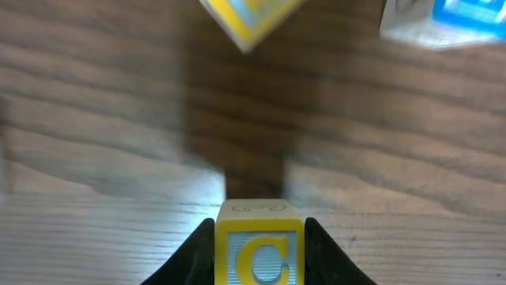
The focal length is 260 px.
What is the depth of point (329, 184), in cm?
12.5
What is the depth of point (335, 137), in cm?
12.0
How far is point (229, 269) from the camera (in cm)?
7.8
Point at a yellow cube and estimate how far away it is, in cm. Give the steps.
Pixel: (258, 230)
Edge pixels: (215, 242), (303, 242)
Span in the image = 303 - 215 = 88 px
Actual span ~ 2.7 cm
Distance = focal length * actual span / span in the image = 260 * 2.7 / 88 = 8.0 cm
